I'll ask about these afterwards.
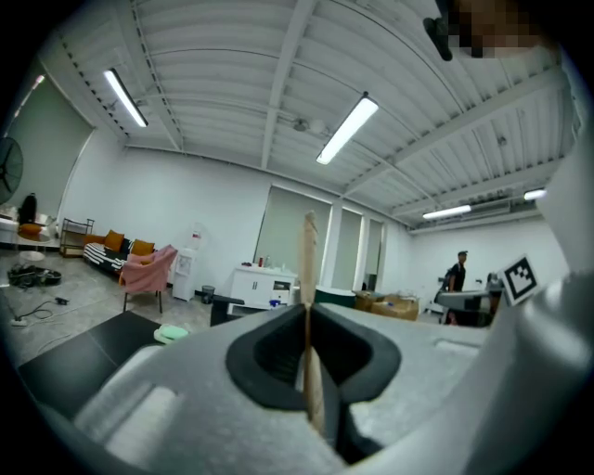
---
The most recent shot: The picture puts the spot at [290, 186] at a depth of 2.93 meters.
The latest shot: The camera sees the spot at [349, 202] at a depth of 3.37 meters.
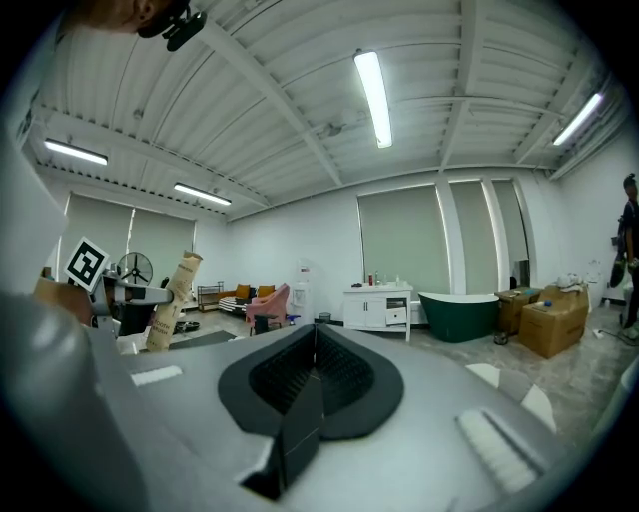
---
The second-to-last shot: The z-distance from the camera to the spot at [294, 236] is 2.89 meters.
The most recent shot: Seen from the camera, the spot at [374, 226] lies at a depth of 2.60 meters.
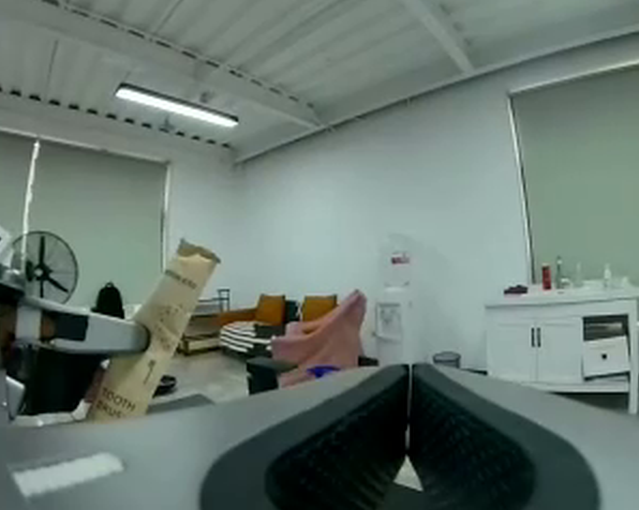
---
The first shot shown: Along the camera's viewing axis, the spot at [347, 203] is 3.34 meters out.
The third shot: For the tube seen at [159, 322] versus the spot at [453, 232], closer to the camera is the tube seen at [159, 322].
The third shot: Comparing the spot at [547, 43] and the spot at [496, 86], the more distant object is the spot at [496, 86].
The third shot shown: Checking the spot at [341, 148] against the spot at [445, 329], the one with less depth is the spot at [445, 329].
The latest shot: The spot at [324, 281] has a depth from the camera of 3.56 meters.
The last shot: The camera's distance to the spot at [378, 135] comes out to 3.10 meters.
